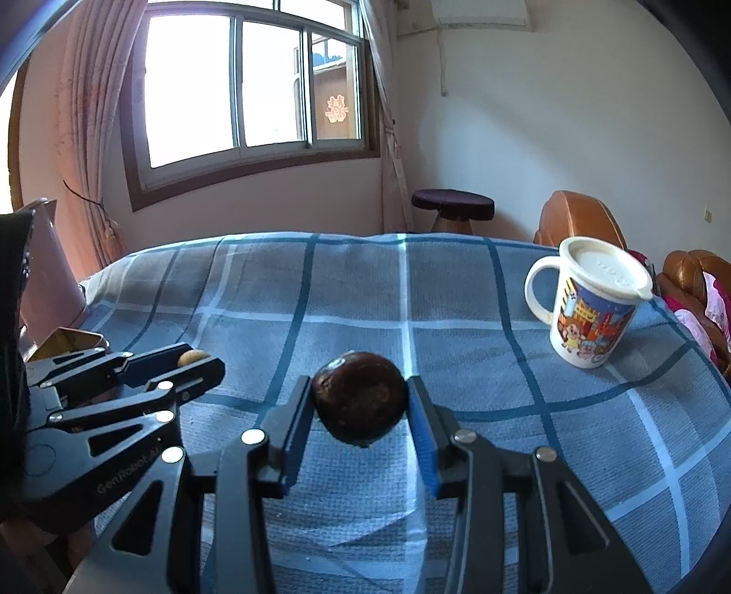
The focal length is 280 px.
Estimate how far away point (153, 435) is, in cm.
7.6
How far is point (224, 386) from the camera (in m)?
0.207
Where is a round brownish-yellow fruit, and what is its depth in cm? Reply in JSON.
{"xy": [194, 355], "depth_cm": 15.2}
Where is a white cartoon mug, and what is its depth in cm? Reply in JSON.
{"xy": [585, 331], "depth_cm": 17.9}
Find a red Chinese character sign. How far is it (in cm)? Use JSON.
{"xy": [336, 112], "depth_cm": 172.3}
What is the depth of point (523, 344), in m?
0.234
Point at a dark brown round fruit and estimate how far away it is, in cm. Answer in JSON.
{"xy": [361, 392], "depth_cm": 10.7}
